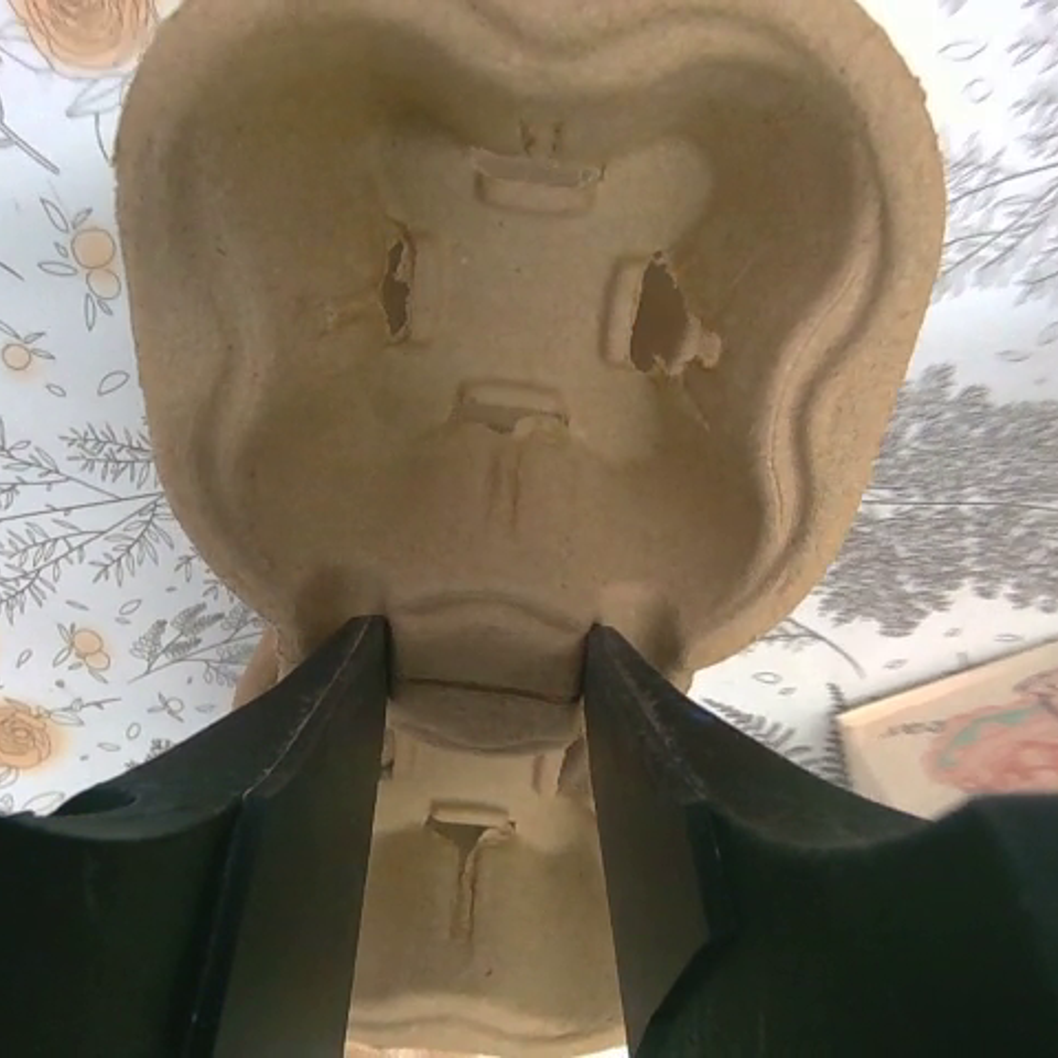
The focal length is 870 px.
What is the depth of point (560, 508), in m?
0.155
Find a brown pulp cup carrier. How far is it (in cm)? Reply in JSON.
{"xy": [532, 298], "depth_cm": 15.6}
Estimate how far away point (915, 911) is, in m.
0.039
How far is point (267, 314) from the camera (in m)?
0.130
